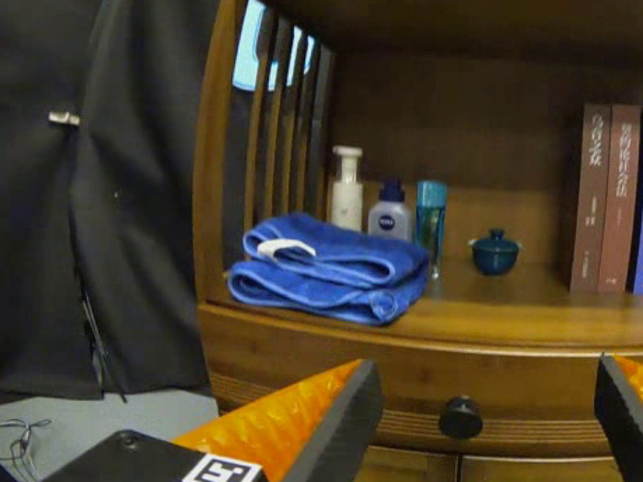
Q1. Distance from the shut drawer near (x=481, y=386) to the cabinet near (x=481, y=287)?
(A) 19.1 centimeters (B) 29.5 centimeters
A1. A

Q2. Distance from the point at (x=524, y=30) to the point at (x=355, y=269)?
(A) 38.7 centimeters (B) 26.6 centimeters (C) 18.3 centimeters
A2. A

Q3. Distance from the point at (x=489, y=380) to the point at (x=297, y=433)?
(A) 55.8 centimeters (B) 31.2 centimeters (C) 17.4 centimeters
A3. B

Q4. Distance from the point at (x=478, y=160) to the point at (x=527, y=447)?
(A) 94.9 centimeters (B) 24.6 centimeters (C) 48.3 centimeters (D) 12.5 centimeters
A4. C

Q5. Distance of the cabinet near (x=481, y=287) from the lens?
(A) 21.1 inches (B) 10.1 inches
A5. A

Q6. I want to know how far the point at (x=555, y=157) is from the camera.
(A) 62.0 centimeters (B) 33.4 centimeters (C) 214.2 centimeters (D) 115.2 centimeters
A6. A

